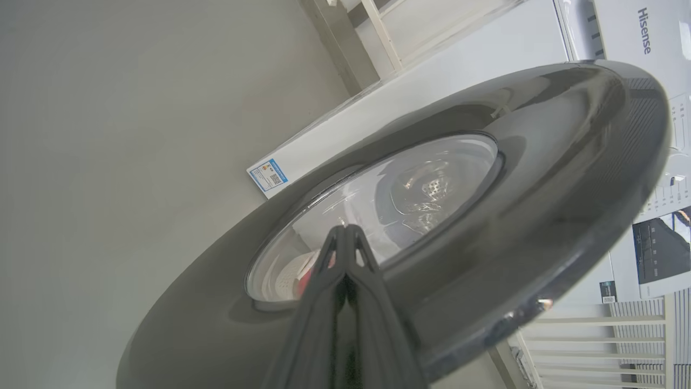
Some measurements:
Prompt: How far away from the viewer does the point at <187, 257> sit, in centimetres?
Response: 60.3 centimetres

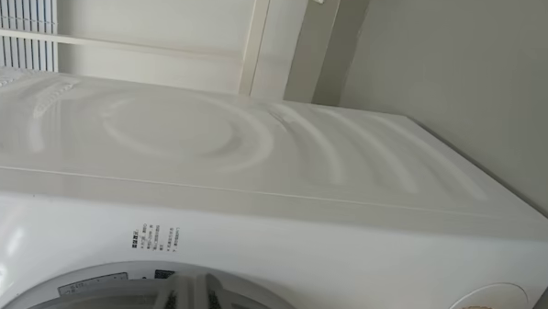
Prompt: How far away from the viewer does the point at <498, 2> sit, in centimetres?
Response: 79.7 centimetres

